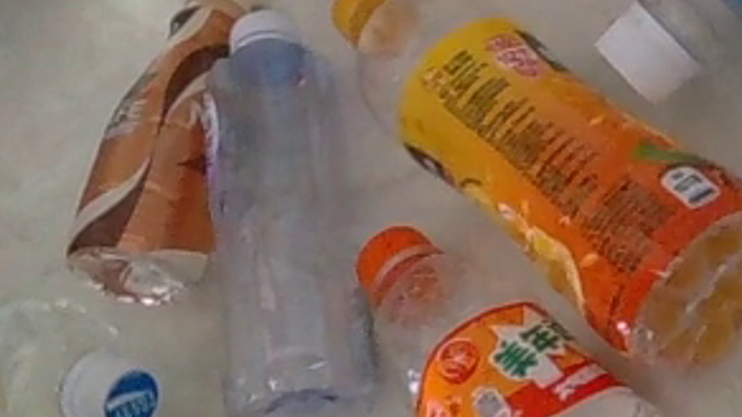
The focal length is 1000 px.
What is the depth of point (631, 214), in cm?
27.6
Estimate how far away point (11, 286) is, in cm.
53.0
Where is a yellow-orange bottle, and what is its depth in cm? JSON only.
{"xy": [659, 242], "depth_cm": 26.8}
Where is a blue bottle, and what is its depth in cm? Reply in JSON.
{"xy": [298, 314], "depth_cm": 35.5}
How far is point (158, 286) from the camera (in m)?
0.425
